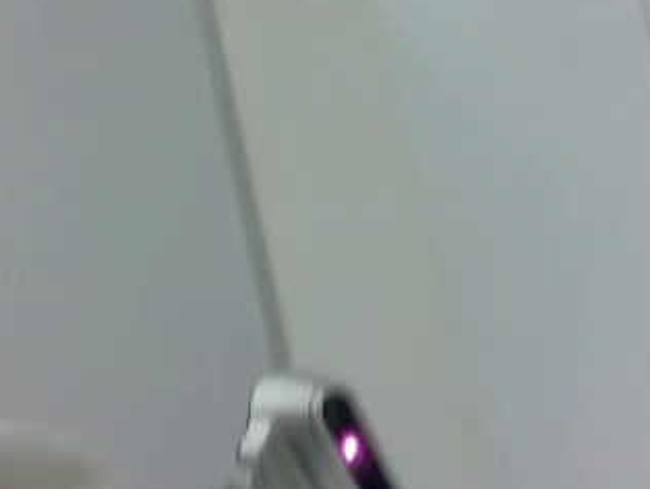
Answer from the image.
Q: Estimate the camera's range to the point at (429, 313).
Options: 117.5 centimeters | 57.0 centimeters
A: 117.5 centimeters
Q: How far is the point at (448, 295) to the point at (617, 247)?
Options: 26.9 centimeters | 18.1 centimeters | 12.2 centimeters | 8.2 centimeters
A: 26.9 centimeters
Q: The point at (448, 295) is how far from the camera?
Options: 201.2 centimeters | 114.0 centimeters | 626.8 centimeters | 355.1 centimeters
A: 114.0 centimeters
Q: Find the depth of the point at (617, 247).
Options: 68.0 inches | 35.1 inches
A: 35.1 inches
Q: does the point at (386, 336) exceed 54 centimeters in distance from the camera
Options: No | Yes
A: Yes
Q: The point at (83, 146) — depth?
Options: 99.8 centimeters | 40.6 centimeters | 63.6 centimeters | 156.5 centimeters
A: 156.5 centimeters
